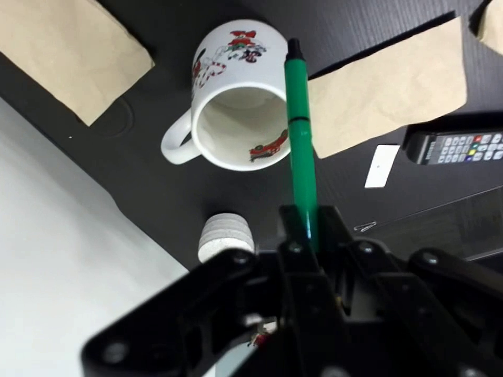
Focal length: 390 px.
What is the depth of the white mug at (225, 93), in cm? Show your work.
True span ≈ 13.1 cm
Edges: (225, 23), (225, 167)
Span in pixels = 167 − 23 = 144 px
Depth = focal length × true span / span in pixels = 390 × 13.1 / 144 = 35.5 cm
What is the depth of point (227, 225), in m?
0.530
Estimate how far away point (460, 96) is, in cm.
42.1
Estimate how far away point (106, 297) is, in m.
0.560
